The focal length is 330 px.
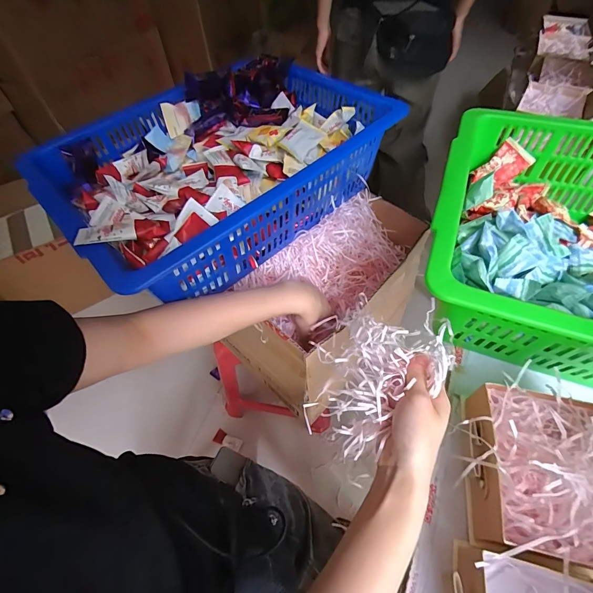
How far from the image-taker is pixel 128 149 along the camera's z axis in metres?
0.532

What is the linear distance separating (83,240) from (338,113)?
0.405 m

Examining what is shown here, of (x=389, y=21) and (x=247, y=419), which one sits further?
(x=247, y=419)

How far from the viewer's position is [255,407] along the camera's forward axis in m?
0.971

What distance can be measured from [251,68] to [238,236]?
0.349m

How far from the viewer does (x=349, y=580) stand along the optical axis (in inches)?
9.61

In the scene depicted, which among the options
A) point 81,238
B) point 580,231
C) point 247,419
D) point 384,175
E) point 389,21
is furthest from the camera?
point 384,175

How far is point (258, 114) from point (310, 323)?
36.0 cm

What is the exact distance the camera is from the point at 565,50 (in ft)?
2.526

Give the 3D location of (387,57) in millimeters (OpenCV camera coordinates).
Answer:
(230, -604, 823)

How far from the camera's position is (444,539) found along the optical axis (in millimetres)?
301

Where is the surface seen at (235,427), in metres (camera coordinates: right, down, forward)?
(-0.192, 0.410, 1.023)

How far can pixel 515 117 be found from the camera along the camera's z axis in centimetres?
46.2

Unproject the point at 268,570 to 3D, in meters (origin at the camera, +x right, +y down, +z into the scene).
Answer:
(-0.032, 0.315, 0.375)

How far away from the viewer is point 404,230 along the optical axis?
57.8 centimetres

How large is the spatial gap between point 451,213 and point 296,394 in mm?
376

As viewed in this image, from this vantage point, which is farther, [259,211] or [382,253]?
[382,253]

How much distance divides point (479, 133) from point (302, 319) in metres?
0.374

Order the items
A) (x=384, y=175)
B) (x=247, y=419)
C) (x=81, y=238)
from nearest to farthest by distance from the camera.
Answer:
(x=81, y=238)
(x=247, y=419)
(x=384, y=175)

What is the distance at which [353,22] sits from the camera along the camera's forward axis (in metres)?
0.782

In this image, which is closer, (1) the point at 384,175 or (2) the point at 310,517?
(2) the point at 310,517

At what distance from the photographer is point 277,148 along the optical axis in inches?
20.16

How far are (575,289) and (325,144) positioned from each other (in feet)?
1.275
